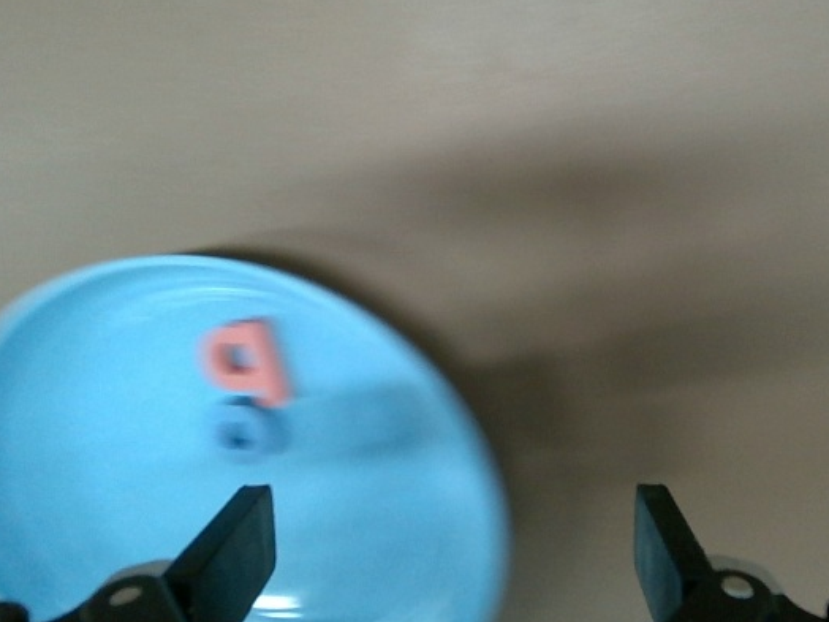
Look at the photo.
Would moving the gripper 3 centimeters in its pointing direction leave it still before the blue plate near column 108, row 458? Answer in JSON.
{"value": true}

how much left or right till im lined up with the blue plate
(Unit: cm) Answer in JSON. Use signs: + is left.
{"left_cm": 13.3}

